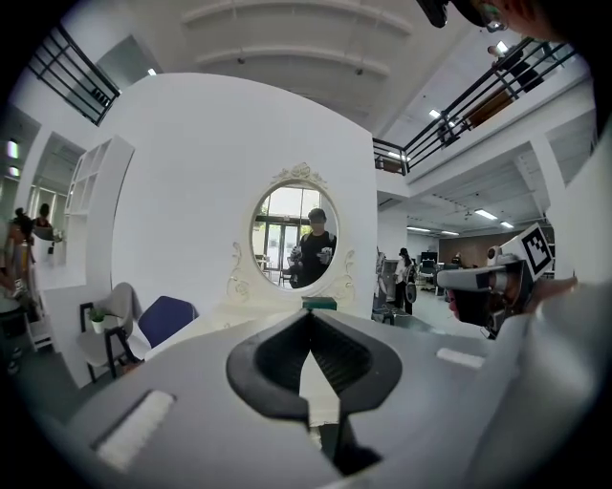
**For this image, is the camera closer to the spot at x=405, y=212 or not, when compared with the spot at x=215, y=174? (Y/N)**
N

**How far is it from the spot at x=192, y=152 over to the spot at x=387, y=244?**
436.0 cm

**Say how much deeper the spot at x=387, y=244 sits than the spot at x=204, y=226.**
311.9 cm

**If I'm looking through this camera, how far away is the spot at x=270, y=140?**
71.4 cm

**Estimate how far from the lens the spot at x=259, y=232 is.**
69.2 cm

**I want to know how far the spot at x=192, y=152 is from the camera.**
66.9 cm

